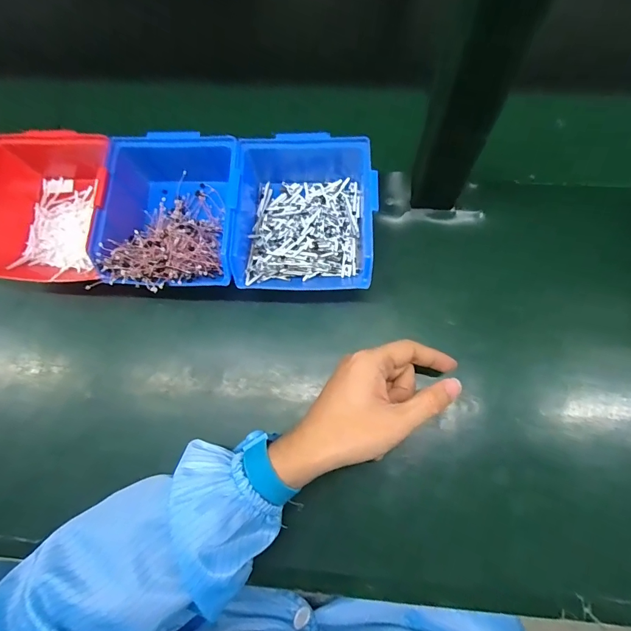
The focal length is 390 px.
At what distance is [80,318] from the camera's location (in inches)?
15.81

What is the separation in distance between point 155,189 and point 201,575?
0.358m

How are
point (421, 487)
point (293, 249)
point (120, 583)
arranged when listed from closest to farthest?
point (120, 583) → point (421, 487) → point (293, 249)

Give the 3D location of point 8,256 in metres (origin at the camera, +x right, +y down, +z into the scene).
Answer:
(-0.304, -0.058, 0.397)

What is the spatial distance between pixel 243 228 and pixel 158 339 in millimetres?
139

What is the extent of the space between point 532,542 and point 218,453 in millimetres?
266

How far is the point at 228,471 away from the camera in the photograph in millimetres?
289

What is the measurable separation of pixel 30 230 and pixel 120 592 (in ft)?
1.152

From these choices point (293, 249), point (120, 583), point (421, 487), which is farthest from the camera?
point (293, 249)

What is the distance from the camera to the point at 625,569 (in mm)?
305

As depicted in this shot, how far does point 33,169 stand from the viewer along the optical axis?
1.376 ft

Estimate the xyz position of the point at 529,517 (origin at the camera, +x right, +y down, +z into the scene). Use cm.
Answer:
(17.9, 16.9, 32.1)

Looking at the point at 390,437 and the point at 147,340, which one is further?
the point at 147,340

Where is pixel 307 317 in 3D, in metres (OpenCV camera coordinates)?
(-0.007, 0.003, 0.378)

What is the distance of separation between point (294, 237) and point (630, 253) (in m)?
0.318

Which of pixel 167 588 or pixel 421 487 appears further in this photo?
pixel 421 487

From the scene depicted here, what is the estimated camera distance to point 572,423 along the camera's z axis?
1.117 feet

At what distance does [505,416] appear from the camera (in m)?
0.349

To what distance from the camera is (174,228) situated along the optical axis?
0.375 m

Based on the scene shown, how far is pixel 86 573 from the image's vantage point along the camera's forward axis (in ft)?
0.872

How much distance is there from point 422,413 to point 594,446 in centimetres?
17.0

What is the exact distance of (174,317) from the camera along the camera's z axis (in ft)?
1.280

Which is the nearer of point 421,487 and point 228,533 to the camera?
point 228,533
